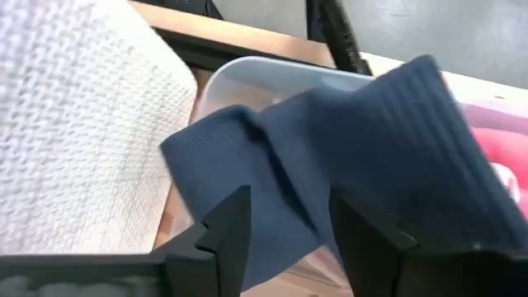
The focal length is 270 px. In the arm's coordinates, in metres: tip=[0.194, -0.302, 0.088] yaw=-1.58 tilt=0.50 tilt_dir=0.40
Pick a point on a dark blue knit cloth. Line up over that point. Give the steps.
Dark blue knit cloth: at (378, 157)
Where the gripper would land: (301, 190)
Offset right in the picture ≈ 0.035 m
Offset up in the picture ≈ 0.015 m
Picture right, in the arm's axes = (cos(yaw), sin(yaw)) = (cos(-1.58), sin(-1.58)) = (-0.009, -1.000)
Picture up, in the arm's axes = (-sin(yaw), cos(yaw)) = (1.000, -0.009)
Move = offset right × picture right + offset up × picture up = 0.035 × (-0.009, -1.000) + 0.015 × (1.000, -0.009) = (0.015, -0.035) m
Goal = tip + move = (0.194, -0.302) + (0.015, -0.035) = (0.209, -0.337) m
Length of the move = √(0.015² + (-0.035)²) = 0.038 m
Lined up before the move (within 0.02 m)? 0.038 ≥ 0.02, so no
